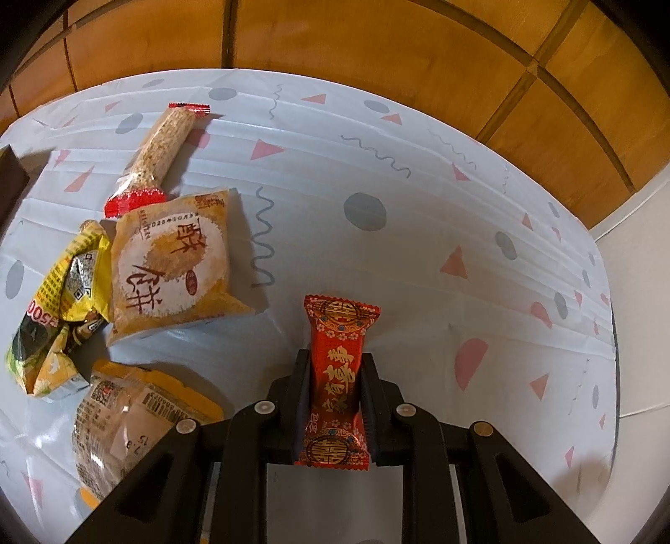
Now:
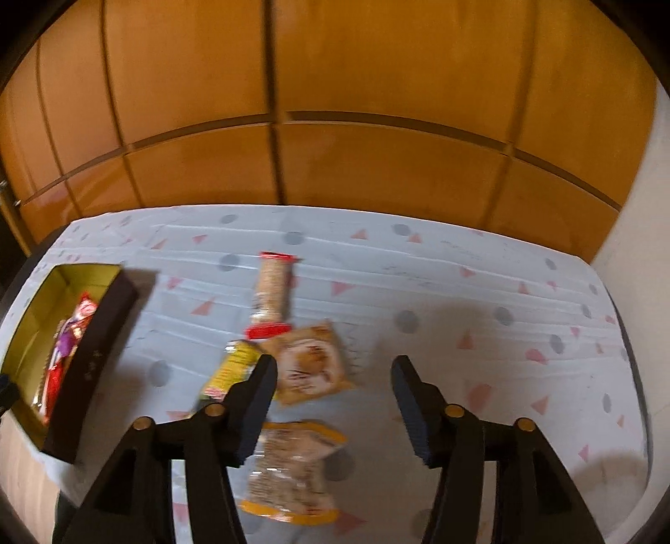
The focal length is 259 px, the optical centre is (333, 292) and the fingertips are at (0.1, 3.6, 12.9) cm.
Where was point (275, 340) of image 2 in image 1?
[135, 215]
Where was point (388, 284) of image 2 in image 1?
[344, 157]
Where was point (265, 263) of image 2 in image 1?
[169, 112]
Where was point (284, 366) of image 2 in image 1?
[130, 259]
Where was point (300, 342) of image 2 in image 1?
[169, 219]
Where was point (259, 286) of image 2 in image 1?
[145, 140]
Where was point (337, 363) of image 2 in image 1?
[221, 257]
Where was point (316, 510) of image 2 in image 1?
out of view
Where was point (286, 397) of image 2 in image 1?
[118, 319]
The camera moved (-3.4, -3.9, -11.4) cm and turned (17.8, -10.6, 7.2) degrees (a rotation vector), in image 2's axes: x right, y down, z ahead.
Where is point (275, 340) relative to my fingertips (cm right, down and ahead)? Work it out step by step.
In image 1: (135, 215)
Lens distortion: too large to triangulate
Depth by eye ≈ 24.5 cm
Right of the camera ≈ -5.6 cm
Down from the camera ≈ 4.7 cm
Offset = (right, down, depth) - fingertips = (-5.6, 4.7, 24.5) - (0.1, 3.6, 12.9) = (-5.7, 1.1, 11.6) cm
Between the fingers? no
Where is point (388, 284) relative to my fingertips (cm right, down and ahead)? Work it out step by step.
In image 1: (344, 157)
Lens distortion: too large to triangulate
Depth by eye ≈ 31.8 cm
Right of the camera = (x - centre x) · depth / focal length = (388 - 333) · 31.8 / 259 = 6.8 cm
Down from the camera = (y - centre y) · depth / focal length = (284 - 292) · 31.8 / 259 = -1.0 cm
Offset = (right, down, depth) - fingertips = (6.8, -1.0, 31.8) - (0.1, 3.6, 12.9) = (6.7, -4.6, 18.9) cm
Between the fingers? no
